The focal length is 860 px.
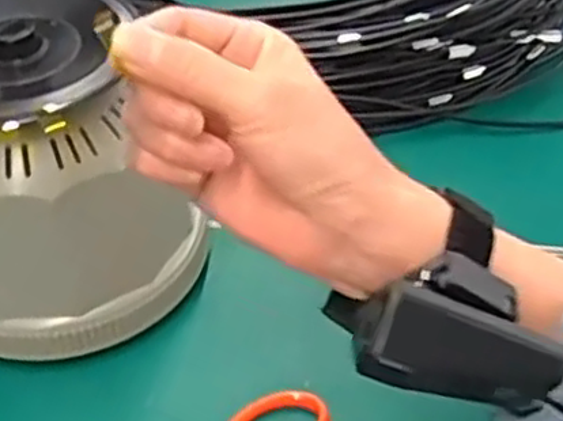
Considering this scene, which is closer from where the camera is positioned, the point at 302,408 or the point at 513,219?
the point at 302,408

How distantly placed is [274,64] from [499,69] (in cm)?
33.4

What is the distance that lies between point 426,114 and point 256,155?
11.50 inches

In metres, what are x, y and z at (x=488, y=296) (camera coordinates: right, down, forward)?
(0.071, 0.030, 0.301)

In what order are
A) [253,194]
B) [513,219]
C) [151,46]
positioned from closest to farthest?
[151,46] < [253,194] < [513,219]

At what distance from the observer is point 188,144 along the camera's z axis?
1.014ft

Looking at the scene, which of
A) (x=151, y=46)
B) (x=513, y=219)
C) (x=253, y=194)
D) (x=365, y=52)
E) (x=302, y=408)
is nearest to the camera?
(x=151, y=46)

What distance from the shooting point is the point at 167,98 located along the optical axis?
298mm

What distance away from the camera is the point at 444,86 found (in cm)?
58.0

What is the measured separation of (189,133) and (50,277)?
14.4 centimetres

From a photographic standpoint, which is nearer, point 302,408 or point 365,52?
point 302,408

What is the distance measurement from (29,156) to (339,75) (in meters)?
0.255

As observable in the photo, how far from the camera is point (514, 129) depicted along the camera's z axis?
57.3 centimetres

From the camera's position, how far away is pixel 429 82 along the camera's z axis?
57.4cm

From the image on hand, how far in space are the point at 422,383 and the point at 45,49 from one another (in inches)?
9.03

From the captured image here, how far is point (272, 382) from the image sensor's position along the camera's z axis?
1.401 feet

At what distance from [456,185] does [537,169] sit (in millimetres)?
55

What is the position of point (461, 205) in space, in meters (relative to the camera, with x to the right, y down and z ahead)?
(0.068, -0.002, 0.327)

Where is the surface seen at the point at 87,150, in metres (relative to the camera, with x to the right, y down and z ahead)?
(-0.087, -0.027, 0.382)

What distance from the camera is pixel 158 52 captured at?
0.290 meters

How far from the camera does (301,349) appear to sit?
1.398 ft

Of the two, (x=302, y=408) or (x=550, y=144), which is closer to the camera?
(x=302, y=408)

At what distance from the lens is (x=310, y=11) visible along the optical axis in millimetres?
577
